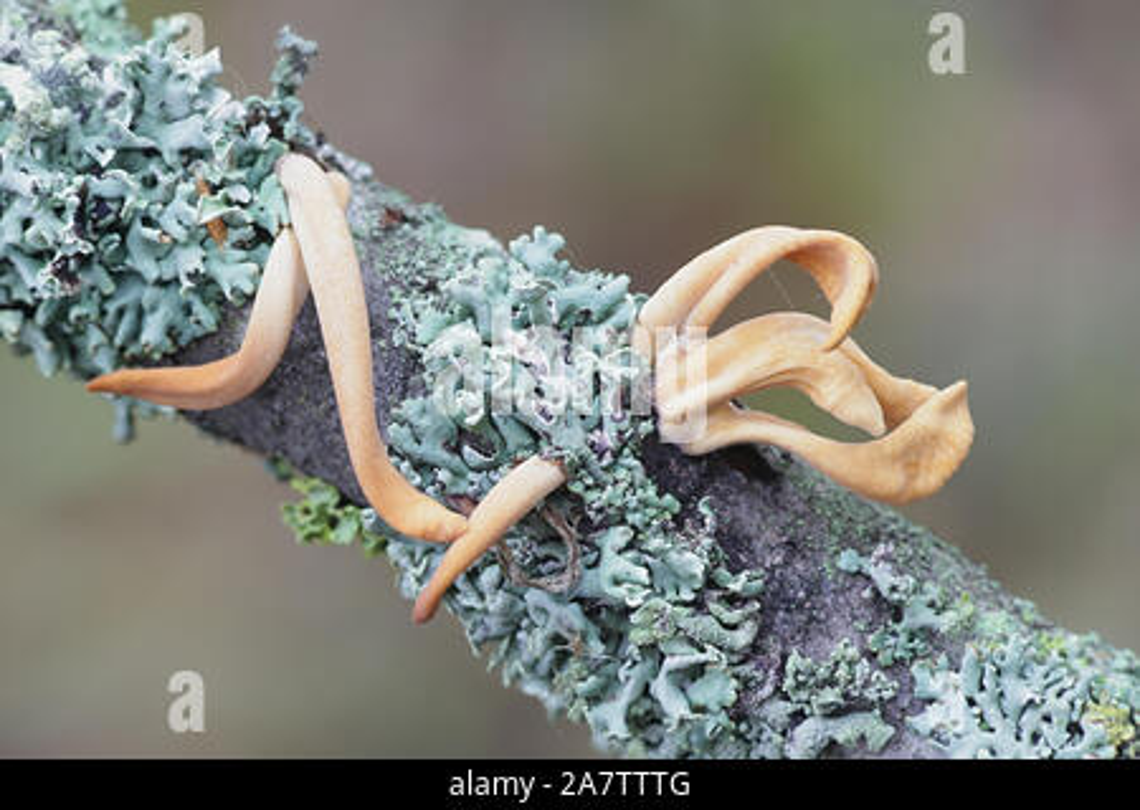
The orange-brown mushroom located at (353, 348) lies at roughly 15.2 cm from the camera.
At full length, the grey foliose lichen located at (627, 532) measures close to 4.5 cm.
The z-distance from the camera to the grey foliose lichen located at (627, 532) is 15.2 cm.
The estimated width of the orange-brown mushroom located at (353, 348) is 0.3 cm.
